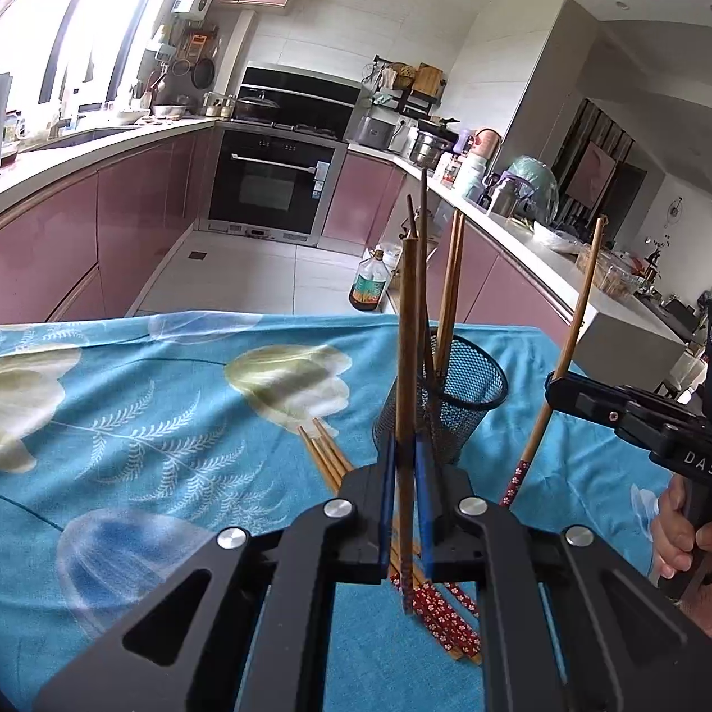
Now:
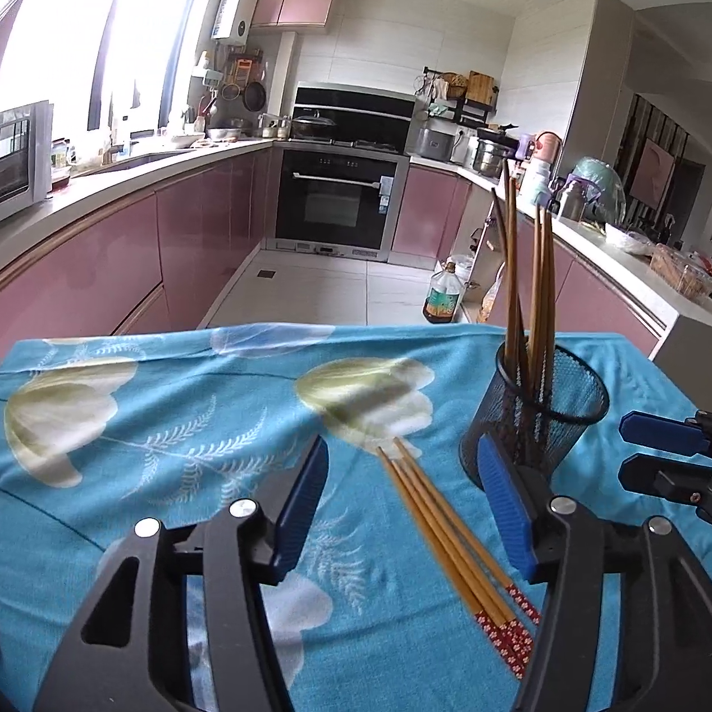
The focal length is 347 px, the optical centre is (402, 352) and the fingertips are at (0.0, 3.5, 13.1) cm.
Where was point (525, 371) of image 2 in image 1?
[430, 363]
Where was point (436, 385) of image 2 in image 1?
[353, 371]
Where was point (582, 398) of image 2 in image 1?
[484, 387]
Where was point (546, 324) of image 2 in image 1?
[452, 317]
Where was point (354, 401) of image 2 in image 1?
[277, 385]
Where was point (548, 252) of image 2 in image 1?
[459, 247]
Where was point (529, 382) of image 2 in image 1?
[435, 371]
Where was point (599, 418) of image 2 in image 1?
[498, 404]
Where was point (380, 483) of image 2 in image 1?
[301, 460]
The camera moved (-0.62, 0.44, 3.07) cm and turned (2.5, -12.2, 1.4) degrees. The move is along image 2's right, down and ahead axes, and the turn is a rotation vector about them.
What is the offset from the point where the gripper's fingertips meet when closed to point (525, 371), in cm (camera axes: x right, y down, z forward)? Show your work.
Match in image 1: (430, 363)
Lens distortion: too large to triangulate
Depth by eye: about 23.9 cm
Right of the camera: about 8.9 cm
Down from the camera: about 1.4 cm
From the fingertips = (right, down, depth) - fingertips = (8.9, 1.4, 23.9) - (0.0, 3.5, 13.1) = (8.9, -2.1, 10.8) cm
Would closing now pinch that exact spot? no
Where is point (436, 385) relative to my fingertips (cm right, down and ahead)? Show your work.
Match in image 1: (353, 371)
Lens distortion: small
Without the rotation = (353, 371) rotated by (-2.5, 12.2, -1.4) degrees = (428, 386)
Disparity in x = 428 - 436 = -8 px, too small to triangulate
Depth by eye: about 34.1 cm
Right of the camera = (x - centre x) * depth / focal length = (436 - 402) * 34.1 / 347 = 3.3 cm
Down from the camera = (y - centre y) * depth / focal length = (385 - 352) * 34.1 / 347 = 3.2 cm
From the fingertips = (right, down, depth) - fingertips = (3.3, 3.2, 34.1) - (0.0, 3.5, 13.1) = (3.3, -0.3, 21.0) cm
Would closing now pinch that exact spot? no
